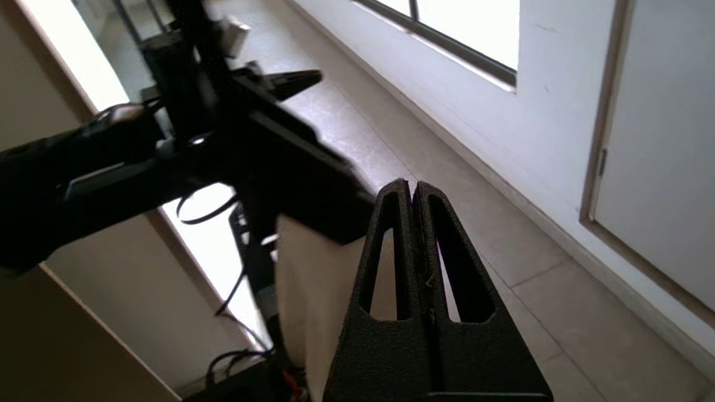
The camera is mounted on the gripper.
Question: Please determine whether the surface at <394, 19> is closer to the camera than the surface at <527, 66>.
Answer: No

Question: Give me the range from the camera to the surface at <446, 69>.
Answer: Approx. 2.16 m

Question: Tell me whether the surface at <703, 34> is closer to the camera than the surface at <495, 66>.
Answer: Yes

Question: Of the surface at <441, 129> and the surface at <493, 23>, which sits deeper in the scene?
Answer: The surface at <441, 129>

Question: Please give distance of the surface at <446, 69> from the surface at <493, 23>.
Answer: Approx. 0.44 m

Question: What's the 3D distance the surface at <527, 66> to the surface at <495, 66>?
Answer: Approx. 0.33 m

